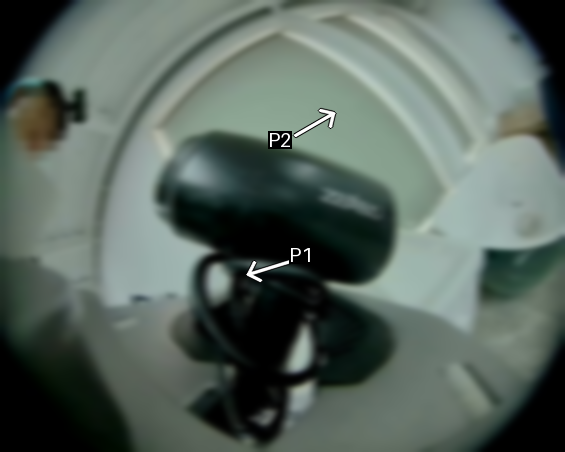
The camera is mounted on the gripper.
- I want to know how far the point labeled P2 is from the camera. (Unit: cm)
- Around 69.1 cm.
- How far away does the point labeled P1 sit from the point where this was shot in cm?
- Around 6.0 cm.
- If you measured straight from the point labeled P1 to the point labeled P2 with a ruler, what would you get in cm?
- Around 102.2 cm.
